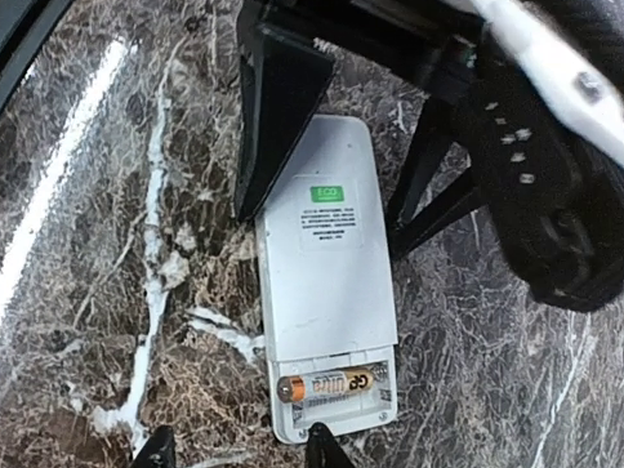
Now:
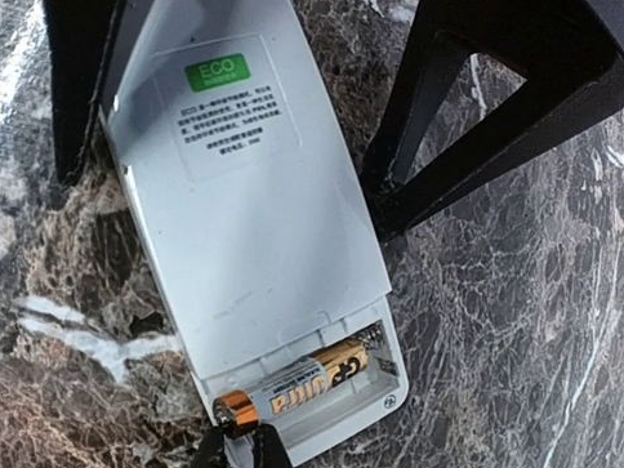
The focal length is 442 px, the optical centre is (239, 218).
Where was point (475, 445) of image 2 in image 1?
[476, 427]
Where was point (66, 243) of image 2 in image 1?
[220, 276]
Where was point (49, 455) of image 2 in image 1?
[200, 411]
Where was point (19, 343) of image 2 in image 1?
[188, 336]
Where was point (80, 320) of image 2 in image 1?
[228, 323]
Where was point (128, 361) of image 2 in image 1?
[255, 349]
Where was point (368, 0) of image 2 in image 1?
[396, 122]
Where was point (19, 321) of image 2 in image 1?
[189, 323]
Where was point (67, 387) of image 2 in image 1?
[216, 365]
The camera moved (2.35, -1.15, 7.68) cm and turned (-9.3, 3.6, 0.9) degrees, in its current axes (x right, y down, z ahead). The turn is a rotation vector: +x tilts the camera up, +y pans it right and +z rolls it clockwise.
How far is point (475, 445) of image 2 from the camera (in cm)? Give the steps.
Match in image 1: (476, 427)
Lens distortion: too large to triangulate
Estimated depth ≈ 13.5 cm
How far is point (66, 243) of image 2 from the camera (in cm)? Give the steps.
Match in image 1: (220, 276)
Lens distortion: too large to triangulate
Estimated depth ≈ 10.2 cm
